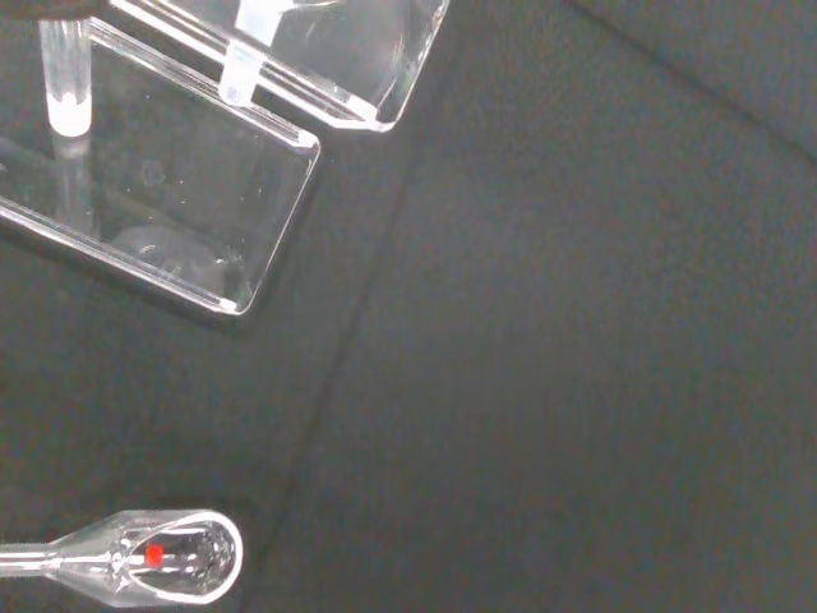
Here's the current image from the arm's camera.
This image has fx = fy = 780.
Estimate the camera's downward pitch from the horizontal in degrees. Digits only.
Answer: 65
